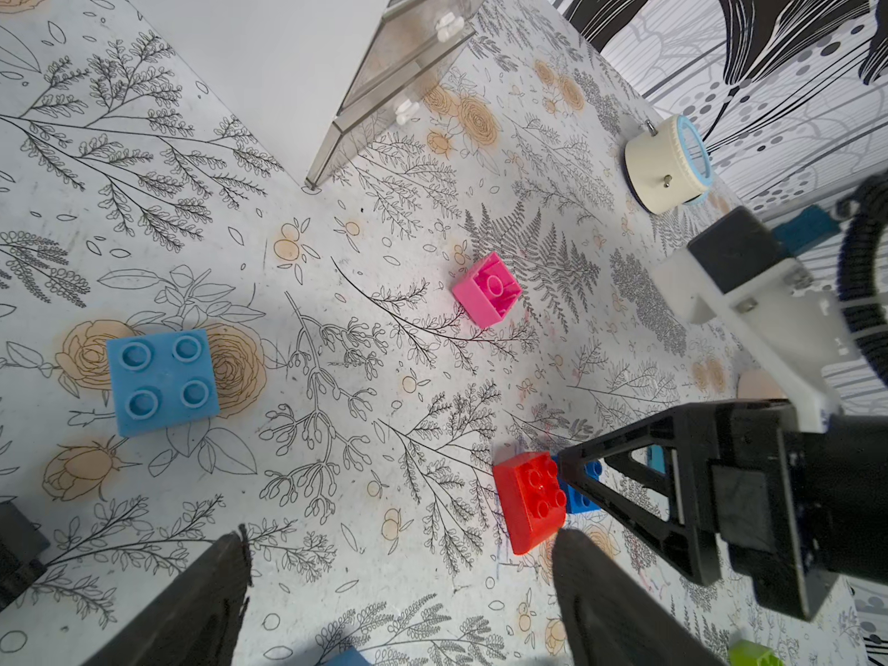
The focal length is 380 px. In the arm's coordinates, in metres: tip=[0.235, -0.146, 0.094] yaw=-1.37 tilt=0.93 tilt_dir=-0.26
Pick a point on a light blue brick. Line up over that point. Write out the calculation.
Light blue brick: at (164, 380)
Spot straight below the gripper: (295, 515)
Offset right in the image ~ -0.058 m
Offset up in the image ~ 0.046 m
Image right, in the arm's axes = (cos(yaw), sin(yaw)) = (cos(-1.37), sin(-1.37)) = (0.199, -0.980)
Image up, in the arm's axes = (-sin(yaw), cos(yaw)) = (0.980, 0.199)
Move = offset right * image right + offset up * image up = -0.058 * (0.199, -0.980) + 0.046 * (0.980, 0.199) = (0.034, 0.066) m
Target = tip + move = (0.235, -0.146) + (0.034, 0.066) = (0.269, -0.080) m
Length of the move = sqrt(0.034**2 + 0.066**2) = 0.074 m
Lined up before moving (within 0.02 m)? 0.074 >= 0.02, so no
